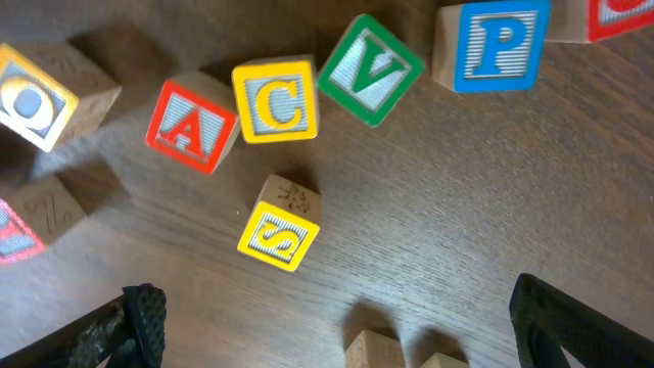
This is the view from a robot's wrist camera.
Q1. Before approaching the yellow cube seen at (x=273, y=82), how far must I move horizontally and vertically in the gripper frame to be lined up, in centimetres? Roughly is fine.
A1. To line the gripper up with the yellow cube seen at (x=273, y=82) in its own frame, it should move 2 cm left and 5 cm up.

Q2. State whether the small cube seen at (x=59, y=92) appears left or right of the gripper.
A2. left

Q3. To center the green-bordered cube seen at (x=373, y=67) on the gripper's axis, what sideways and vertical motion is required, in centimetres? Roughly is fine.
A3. Move the gripper 2 cm right and 6 cm up.

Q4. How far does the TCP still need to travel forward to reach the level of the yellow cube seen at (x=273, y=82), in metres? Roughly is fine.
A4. Something like 0.06 m.

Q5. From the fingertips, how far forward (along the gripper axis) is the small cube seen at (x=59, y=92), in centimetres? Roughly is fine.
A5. Estimated 6 cm.

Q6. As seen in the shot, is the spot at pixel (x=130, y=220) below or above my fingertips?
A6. The spot at pixel (x=130, y=220) appears above the fingertips in the shot.

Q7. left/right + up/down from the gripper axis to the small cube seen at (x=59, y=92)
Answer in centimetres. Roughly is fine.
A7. The in-plane displacement from the gripper axis to the small cube seen at (x=59, y=92) amounts to 10 cm left and 5 cm up.

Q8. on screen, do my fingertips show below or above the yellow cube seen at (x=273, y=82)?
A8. The fingertips appear below the yellow cube seen at (x=273, y=82) in the camera image.

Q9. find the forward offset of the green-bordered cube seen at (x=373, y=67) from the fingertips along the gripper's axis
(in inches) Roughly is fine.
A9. Roughly 2 in.

